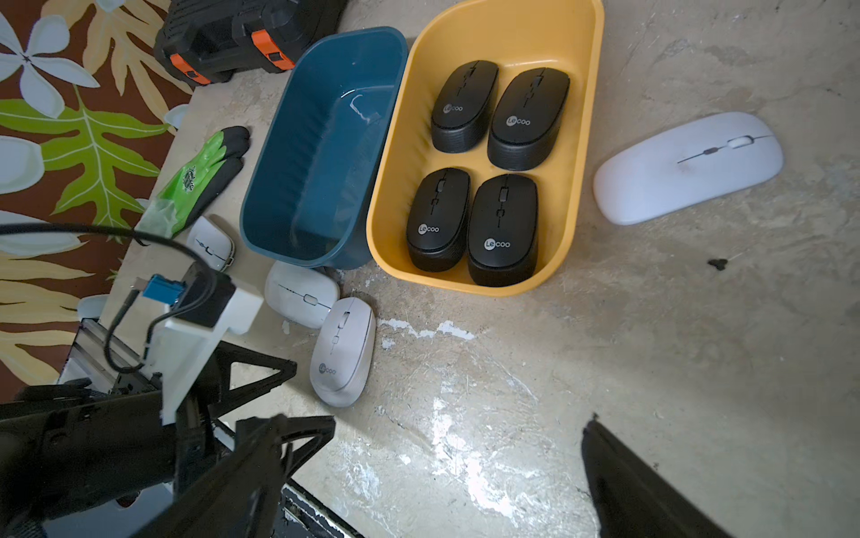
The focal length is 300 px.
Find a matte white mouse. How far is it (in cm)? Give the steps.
Location: (715, 155)
Edges: (673, 128), (698, 202)
Size in the image = sqrt((698 - 673)^2 + (202 - 128)^2) = 78 px
True size ≈ 5.6 cm
Depth = focal length * true size / size in the image = 300 * 5.6 / 78 = 21.5 cm
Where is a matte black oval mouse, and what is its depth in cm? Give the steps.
Location: (503, 223)
Edges: (468, 230), (536, 230)
Size in the image = 536 - 468 = 68 px
True size ≈ 5.5 cm
Depth = focal length * true size / size in the image = 300 * 5.5 / 68 = 24.3 cm
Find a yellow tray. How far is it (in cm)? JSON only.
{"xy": [521, 34], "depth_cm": 28.3}
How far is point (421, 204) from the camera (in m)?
0.286
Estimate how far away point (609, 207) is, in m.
0.236
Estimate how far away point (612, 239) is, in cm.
24.3
